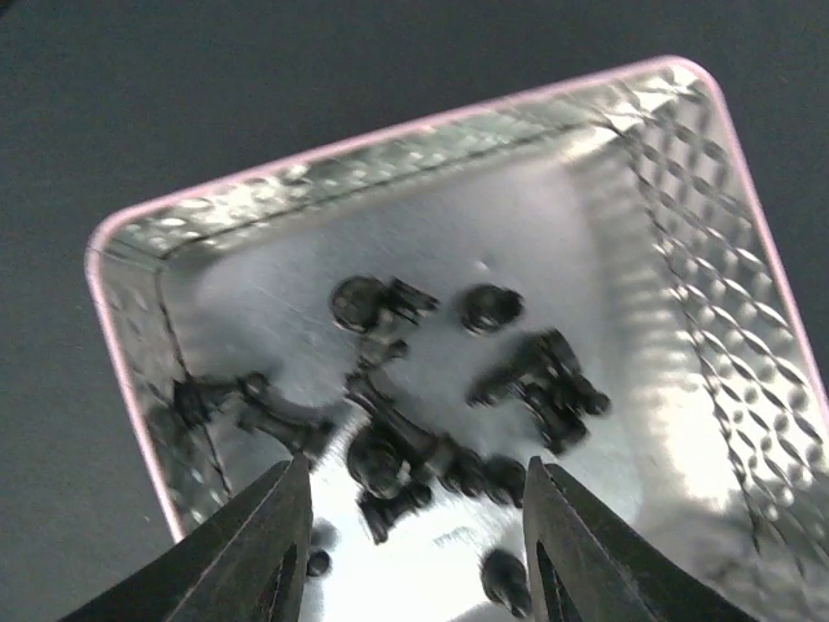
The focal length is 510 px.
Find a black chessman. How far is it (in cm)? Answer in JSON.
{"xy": [381, 512], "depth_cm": 15.5}
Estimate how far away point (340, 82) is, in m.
0.175
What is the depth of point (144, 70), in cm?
16.6
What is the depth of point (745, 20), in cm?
20.3
